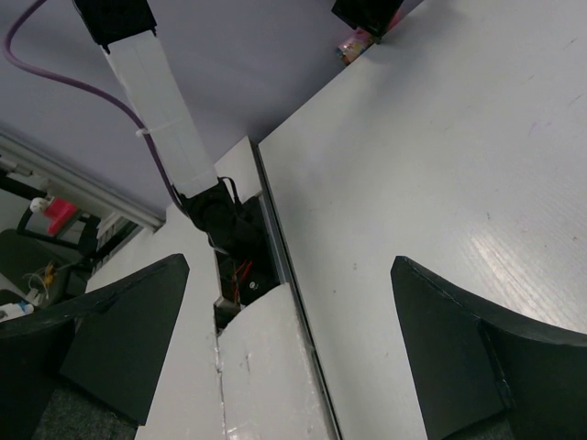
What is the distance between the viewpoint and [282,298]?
0.480 metres

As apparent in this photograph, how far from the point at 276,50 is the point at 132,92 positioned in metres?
0.365

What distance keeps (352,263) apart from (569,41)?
0.360 metres

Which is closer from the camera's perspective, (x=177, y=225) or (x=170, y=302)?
(x=170, y=302)

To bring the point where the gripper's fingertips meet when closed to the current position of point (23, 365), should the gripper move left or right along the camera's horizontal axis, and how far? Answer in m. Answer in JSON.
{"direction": "left", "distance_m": 0.044}

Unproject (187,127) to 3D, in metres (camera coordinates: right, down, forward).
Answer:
(-0.138, -0.108, 0.434)

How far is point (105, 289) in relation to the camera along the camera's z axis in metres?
0.103

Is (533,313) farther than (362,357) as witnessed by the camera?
No

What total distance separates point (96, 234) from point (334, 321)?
1.020m

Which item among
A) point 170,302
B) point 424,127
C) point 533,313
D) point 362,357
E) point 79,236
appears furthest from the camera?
point 79,236

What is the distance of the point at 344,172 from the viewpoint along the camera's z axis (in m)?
0.539

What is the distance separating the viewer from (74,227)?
1721 mm

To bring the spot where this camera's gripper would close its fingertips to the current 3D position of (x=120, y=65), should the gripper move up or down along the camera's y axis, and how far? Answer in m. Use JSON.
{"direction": "up", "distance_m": 0.178}

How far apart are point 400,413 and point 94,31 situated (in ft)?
1.555

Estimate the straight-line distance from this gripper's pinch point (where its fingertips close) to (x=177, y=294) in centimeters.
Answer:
4.5

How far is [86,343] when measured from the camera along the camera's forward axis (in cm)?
8.2

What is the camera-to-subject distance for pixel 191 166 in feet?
1.480

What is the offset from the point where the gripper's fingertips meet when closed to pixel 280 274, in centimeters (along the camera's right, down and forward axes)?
(-2.4, 6.2, 36.0)

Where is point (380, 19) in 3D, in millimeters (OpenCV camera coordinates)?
(123, -310, 559)

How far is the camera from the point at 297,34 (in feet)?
2.179

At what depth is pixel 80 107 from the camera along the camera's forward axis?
2.122ft

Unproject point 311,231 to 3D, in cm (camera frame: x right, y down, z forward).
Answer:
(1.4, 2.0, 52.3)

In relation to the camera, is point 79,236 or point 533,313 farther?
point 79,236

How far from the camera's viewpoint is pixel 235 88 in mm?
706

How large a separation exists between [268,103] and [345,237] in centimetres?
39.3

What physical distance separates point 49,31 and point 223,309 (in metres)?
0.521

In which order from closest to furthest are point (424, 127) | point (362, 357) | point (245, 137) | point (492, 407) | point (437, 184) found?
point (492, 407)
point (362, 357)
point (437, 184)
point (424, 127)
point (245, 137)
